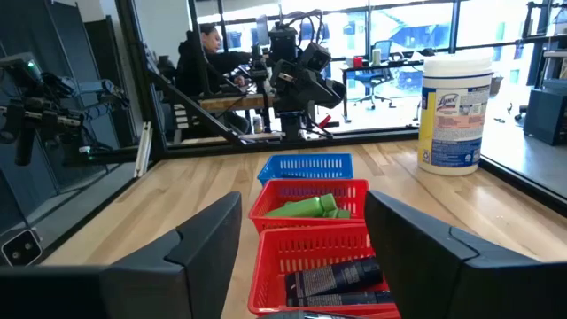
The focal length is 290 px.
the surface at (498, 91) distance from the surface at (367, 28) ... 1.92 metres
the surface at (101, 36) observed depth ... 3.39 metres
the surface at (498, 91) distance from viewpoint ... 3.76 metres
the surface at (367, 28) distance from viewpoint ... 4.03 metres
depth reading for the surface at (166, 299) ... 0.05 metres
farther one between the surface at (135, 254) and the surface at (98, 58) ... the surface at (98, 58)
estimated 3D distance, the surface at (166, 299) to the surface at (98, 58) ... 4.11 metres
